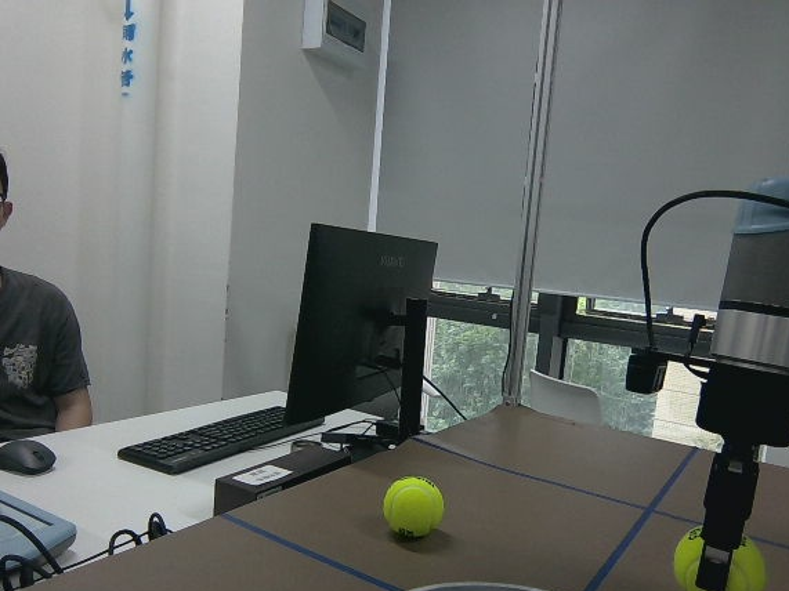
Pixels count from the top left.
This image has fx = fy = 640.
- what depth is the ball located at (412, 500) at
Report lengths in centimetres. Roughly is fine. Leave out the unit.
= 71
- The ball located at (412, 500) width? Report lengths in centimetres. Roughly is fine. Leave out the unit.
= 7
